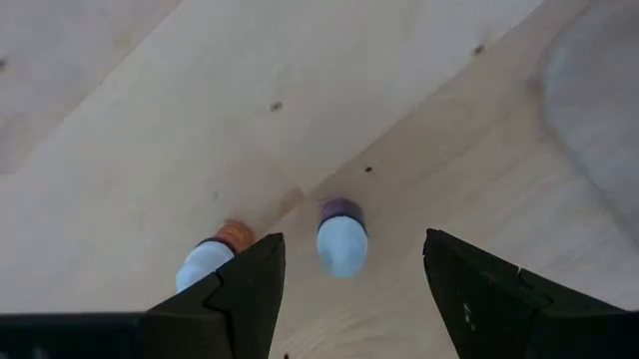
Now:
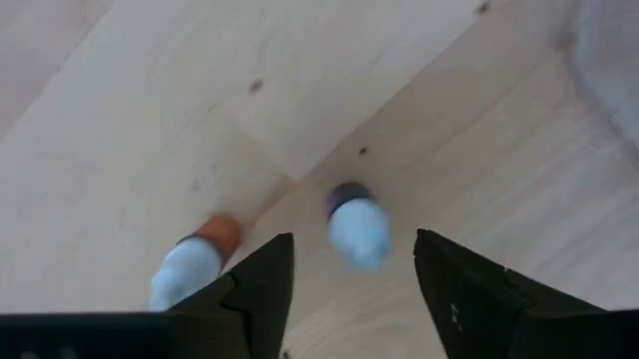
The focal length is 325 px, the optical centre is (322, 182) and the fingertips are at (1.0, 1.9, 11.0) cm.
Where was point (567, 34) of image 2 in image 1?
[537, 83]
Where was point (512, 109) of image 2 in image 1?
[496, 143]
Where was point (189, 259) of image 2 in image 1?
[207, 261]
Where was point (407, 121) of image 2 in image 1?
[408, 146]
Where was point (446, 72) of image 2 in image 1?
[443, 105]
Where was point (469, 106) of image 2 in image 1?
[461, 137]
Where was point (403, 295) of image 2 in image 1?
[400, 305]
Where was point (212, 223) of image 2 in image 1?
[227, 229]
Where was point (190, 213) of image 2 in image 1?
[206, 220]
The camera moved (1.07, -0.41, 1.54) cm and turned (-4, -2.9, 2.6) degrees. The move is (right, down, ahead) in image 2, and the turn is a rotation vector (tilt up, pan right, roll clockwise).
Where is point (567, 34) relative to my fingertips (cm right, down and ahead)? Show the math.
In image 1: (537, 83)
Lens distortion: small
With the camera's turn undone = (537, 83) rotated by (4, 2.9, -2.6) degrees = (562, 43)
Disparity in y = 43 − 34 = 9 px, too small to triangulate
Estimated depth ≈ 11.5 cm
Right of the camera = (x − centre x) × depth / focal length = (567 − 322) × 11.5 / 325 = 8.7 cm
Down from the camera = (y − centre y) × depth / focal length = (34 − 182) × 11.5 / 325 = -5.2 cm
From the fingertips = (right, down, depth) − fingertips = (8.7, -5.2, 11.5) − (1.0, 1.9, 11.0) = (7.7, -7.1, 0.5) cm
Between the fingers? no
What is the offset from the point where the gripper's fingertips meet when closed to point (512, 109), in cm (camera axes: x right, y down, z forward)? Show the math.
In image 1: (496, 143)
Lens distortion: small
With the camera's turn undone = (496, 143) rotated by (4, 2.9, -2.6) degrees = (517, 110)
Disparity in x = 517 − 512 = 5 px, too small to triangulate
Estimated depth ≈ 12.1 cm
Right of the camera ≈ 7.2 cm
Down from the camera ≈ -2.8 cm
From the fingertips = (right, down, depth) − fingertips = (7.2, -2.8, 12.1) − (1.0, 1.9, 11.0) = (6.2, -4.7, 1.1) cm
Between the fingers? no
